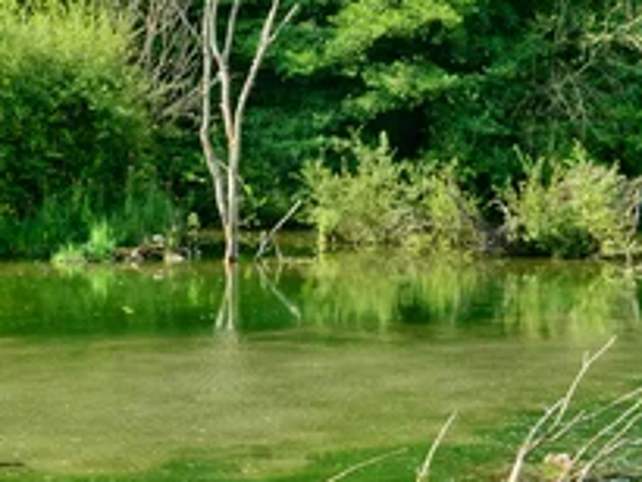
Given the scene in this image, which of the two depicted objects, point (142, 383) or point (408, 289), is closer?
point (142, 383)

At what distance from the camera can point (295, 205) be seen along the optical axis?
28.6 m

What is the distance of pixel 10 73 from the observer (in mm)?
26508

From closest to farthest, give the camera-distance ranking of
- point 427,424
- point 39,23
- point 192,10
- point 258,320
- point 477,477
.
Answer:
point 477,477 → point 427,424 → point 258,320 → point 39,23 → point 192,10

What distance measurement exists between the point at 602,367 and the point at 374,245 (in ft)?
43.3

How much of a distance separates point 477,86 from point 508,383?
16.0 m

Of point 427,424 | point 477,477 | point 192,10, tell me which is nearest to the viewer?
point 477,477

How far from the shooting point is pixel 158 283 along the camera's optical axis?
23.0 metres

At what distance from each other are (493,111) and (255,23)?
5047 mm

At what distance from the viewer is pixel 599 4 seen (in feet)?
101

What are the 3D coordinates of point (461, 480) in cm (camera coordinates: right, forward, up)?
(86, 1059, -147)

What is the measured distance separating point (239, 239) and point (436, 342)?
11371mm

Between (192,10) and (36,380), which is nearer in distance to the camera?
(36,380)

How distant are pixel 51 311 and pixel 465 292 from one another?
17.6 feet

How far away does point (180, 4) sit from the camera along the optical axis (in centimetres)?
3061

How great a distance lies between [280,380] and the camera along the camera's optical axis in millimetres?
14770

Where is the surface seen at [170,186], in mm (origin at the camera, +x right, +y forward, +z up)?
(-2620, 29669, 954)

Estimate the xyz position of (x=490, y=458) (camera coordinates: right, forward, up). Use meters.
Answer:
(1.10, 11.25, -1.42)

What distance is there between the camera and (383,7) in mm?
29428

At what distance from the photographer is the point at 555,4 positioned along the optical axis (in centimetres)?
3054

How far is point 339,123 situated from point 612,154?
4944 mm

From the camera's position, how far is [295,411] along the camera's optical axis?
521 inches
